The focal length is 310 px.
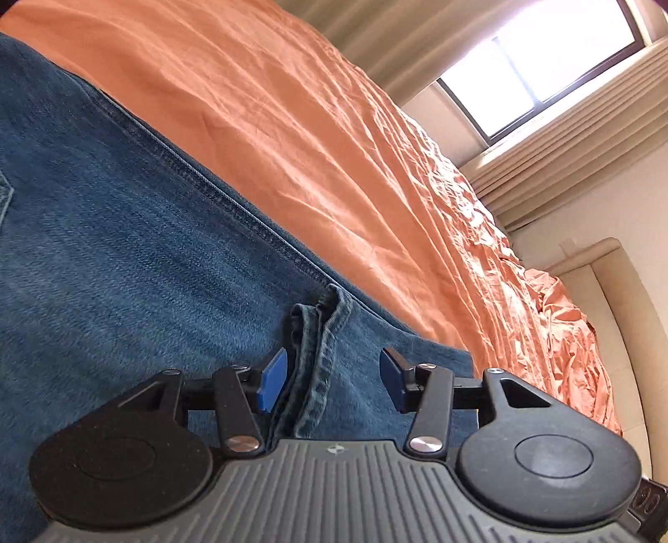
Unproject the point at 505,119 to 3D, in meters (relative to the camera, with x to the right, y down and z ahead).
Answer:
(1.091, -1.020, 1.618)

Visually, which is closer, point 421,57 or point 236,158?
point 236,158

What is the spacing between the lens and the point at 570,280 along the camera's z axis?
4.791 ft

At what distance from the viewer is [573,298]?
54.52 inches

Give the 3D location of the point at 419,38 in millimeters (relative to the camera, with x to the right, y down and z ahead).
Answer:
(404, -1161, 1153)

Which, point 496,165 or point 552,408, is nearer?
point 552,408

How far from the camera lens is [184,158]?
0.553 ft

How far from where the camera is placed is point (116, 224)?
0.410 feet

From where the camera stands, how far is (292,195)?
261mm

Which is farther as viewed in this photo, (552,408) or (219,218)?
(219,218)

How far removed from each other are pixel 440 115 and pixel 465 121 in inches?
6.55

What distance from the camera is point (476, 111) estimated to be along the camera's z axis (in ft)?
5.30

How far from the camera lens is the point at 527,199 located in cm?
179.4

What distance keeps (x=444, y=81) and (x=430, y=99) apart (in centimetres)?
15.1

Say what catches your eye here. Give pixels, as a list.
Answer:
- bunched hem [317, 354]

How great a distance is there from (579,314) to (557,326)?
23.1cm

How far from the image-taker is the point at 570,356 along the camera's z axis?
895 millimetres

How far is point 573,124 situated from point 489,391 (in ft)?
6.80
